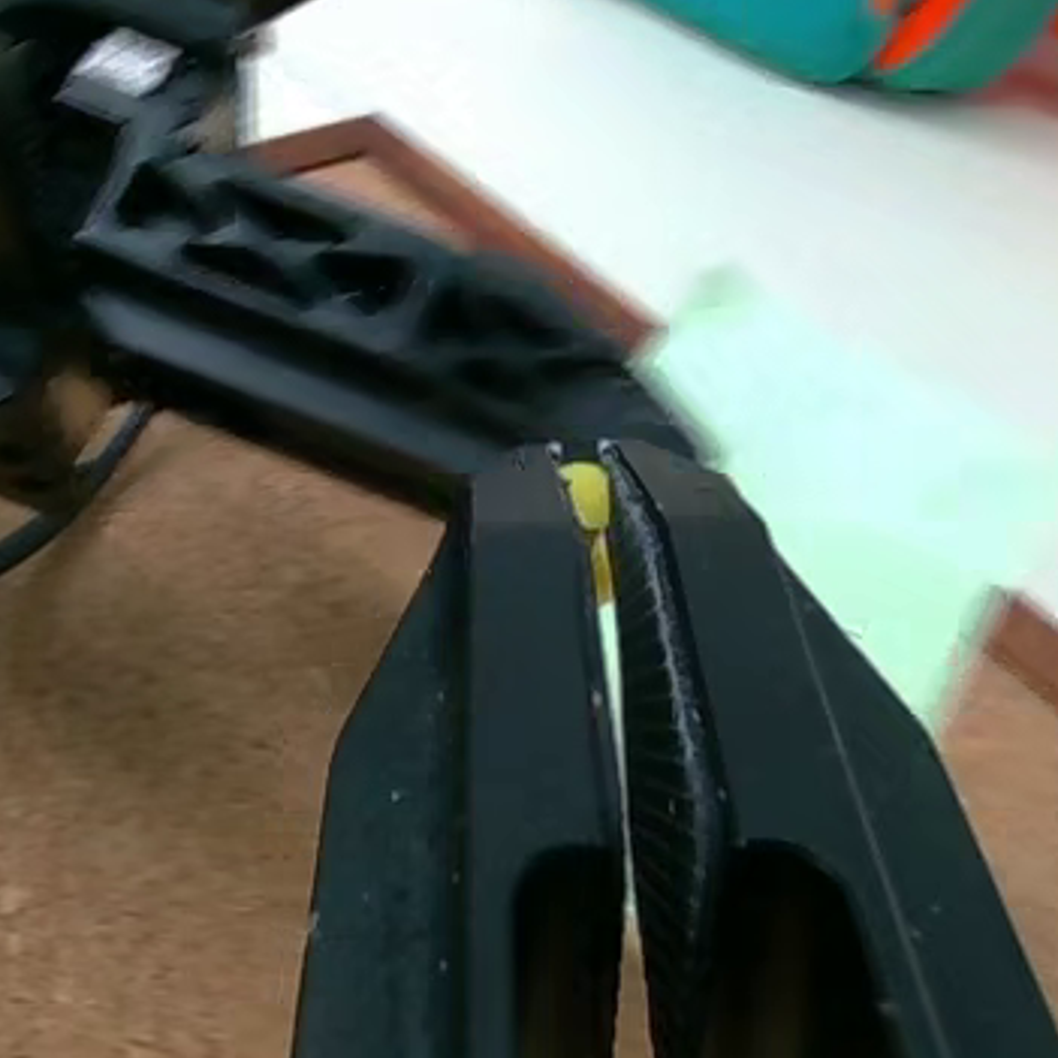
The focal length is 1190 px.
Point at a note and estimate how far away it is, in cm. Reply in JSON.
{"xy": [836, 480], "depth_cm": 14.6}
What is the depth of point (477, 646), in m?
0.068
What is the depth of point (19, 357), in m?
0.126
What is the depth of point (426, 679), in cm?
7.0
